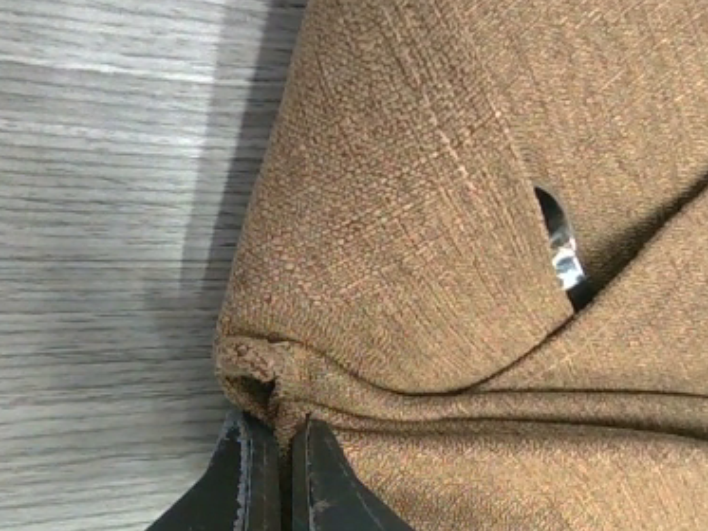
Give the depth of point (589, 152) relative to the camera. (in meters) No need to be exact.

About 0.18 m

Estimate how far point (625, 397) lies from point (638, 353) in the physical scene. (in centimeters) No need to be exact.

About 1 cm

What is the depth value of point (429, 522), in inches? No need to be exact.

About 7 in

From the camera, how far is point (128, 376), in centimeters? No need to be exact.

About 14 cm

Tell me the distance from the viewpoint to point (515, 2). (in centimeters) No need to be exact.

About 16 cm

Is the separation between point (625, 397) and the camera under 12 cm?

No

